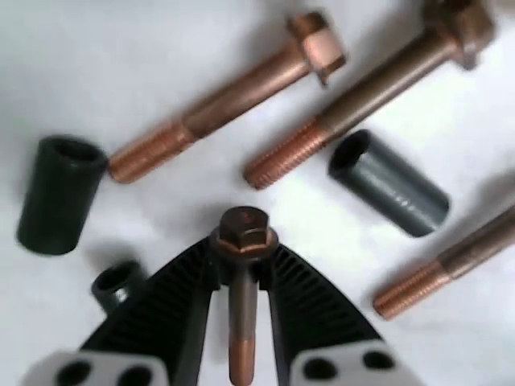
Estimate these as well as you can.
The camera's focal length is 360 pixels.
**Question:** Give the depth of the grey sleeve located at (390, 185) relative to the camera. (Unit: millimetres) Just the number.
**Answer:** 106

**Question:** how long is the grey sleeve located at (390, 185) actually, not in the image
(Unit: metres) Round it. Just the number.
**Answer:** 0.04

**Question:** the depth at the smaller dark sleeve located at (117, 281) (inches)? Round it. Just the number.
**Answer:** 5

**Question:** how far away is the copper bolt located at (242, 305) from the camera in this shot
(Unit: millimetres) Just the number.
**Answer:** 119

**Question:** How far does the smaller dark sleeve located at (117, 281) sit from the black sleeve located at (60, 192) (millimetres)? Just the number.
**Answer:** 39

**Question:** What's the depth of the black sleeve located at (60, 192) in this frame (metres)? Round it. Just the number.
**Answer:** 0.11

